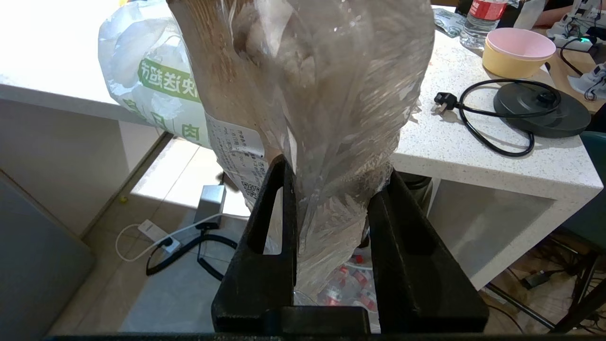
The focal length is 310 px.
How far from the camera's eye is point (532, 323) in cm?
106.0

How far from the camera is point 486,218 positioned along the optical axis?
2.133ft

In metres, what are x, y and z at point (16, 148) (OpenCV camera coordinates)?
(-0.838, -0.064, 0.886)

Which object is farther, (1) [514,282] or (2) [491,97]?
(1) [514,282]

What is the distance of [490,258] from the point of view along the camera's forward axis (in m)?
0.60

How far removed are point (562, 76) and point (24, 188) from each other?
1694mm

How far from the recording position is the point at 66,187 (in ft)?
3.50

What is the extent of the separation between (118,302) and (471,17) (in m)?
1.37

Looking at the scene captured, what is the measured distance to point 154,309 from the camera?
42.22 inches

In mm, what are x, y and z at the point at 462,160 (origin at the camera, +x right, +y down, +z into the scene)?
(230, -14, 439)

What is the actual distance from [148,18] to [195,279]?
98.7 centimetres

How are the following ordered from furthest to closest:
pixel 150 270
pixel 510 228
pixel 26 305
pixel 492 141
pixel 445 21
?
pixel 150 270 > pixel 26 305 > pixel 445 21 > pixel 510 228 > pixel 492 141

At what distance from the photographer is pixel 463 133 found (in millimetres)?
475

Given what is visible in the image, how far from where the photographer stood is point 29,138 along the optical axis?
3.008ft

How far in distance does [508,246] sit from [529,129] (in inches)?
8.57

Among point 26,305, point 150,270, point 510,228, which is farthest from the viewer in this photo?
point 150,270

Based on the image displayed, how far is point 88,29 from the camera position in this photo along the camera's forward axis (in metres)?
0.72

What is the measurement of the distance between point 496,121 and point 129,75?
0.55m

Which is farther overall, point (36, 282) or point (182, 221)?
point (182, 221)

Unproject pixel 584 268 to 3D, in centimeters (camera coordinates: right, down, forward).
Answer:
(111.6, 38.8, 119.1)

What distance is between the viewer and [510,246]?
0.55 meters

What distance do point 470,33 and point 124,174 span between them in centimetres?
137.3

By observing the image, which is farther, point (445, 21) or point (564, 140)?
point (445, 21)
